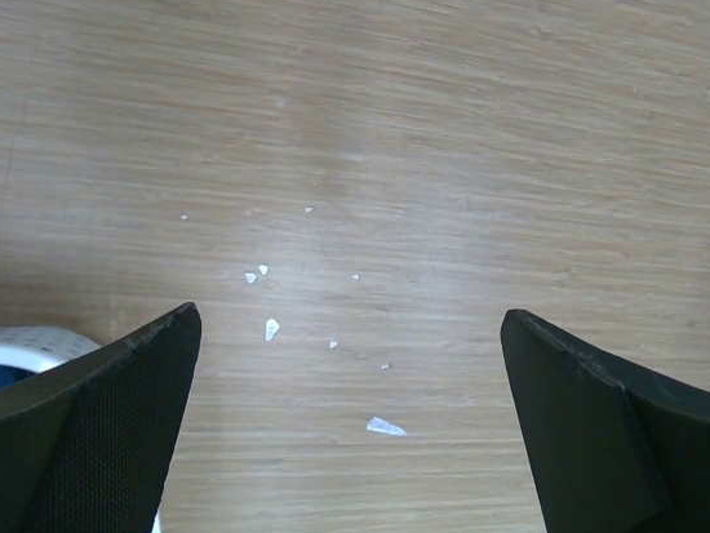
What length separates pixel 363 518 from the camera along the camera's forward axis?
16.74 inches

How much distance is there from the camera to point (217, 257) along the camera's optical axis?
0.34 meters

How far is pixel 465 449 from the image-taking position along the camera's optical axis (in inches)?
16.84

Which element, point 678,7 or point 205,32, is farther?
point 678,7

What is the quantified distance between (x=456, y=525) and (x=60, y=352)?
1.163ft

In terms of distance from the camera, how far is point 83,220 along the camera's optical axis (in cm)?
32.1

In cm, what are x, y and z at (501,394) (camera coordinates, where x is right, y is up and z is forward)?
(12.2, -10.6, 42.0)

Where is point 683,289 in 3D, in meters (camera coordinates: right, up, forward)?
(0.284, -0.020, 0.429)

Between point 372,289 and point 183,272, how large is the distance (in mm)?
131

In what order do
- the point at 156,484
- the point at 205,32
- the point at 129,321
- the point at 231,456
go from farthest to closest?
the point at 231,456
the point at 129,321
the point at 205,32
the point at 156,484

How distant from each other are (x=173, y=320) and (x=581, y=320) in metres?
0.37

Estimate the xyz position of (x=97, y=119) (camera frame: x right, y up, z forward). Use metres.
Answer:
(-0.156, 0.089, 0.307)

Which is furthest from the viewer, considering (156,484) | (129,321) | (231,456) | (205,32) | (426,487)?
(426,487)

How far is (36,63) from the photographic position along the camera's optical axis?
0.960ft

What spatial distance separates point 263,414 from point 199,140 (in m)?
0.20

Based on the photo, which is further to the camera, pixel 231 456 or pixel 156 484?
pixel 231 456

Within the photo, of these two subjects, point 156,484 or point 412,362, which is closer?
point 156,484

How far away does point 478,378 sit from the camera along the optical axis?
16.18 inches

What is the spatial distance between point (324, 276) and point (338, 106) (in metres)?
0.12

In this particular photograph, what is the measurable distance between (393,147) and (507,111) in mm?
88

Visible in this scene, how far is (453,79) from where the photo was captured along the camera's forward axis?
1.122ft

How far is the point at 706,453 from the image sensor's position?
0.06 meters

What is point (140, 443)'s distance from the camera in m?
0.11
